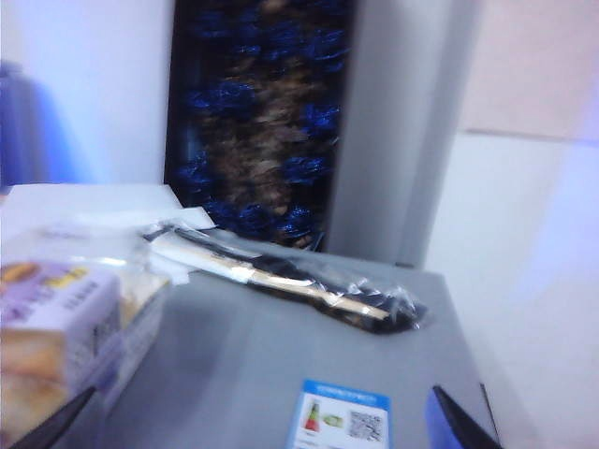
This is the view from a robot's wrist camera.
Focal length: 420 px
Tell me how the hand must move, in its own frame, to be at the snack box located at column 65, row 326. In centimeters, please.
7.3 centimeters to the left, 2.5 centimeters down, 4.2 centimeters forward.
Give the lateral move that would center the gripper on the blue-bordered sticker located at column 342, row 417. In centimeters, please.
2.6 centimeters to the right.
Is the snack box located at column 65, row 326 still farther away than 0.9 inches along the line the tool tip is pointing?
Yep.
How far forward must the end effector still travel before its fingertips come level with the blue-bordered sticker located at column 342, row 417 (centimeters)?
6.5 centimeters.
